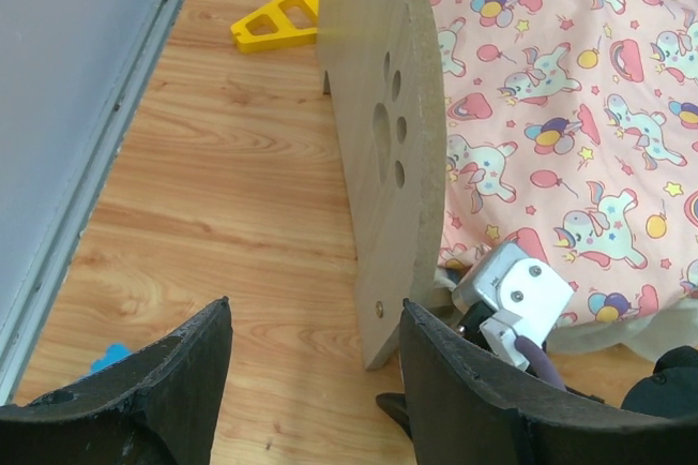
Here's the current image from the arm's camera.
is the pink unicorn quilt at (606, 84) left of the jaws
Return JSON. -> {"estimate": false}
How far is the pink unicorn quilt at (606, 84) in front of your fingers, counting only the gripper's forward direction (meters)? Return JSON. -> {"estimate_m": 0.219}
